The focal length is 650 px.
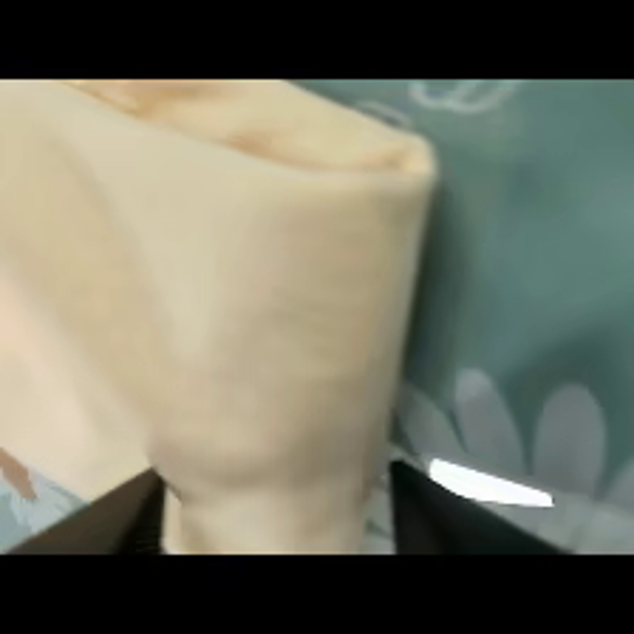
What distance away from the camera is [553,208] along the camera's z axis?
12.0cm

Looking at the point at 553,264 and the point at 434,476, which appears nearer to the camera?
the point at 553,264

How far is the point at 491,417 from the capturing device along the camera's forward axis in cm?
15.1

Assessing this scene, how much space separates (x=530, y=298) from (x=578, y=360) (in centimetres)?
1.6

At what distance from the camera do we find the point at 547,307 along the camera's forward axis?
12.9 centimetres

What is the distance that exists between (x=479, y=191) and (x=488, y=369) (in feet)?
0.132

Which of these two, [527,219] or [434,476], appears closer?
[527,219]

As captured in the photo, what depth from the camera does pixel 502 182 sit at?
124mm

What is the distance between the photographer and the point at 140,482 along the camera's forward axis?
0.174 metres

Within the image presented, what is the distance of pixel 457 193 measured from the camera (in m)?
0.125

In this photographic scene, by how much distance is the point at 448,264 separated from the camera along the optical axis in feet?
0.436

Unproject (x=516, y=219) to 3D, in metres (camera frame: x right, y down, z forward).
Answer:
(0.046, -0.026, 0.125)

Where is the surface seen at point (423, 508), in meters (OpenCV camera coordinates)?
(0.037, 0.039, 0.164)

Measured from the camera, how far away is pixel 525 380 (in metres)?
0.140

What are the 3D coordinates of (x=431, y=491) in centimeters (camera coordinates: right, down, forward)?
(4.0, 3.5, 16.5)

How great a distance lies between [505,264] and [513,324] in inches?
0.52

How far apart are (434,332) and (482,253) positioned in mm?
22

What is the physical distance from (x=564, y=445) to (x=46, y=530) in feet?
0.376

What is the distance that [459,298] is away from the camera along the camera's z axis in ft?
0.445
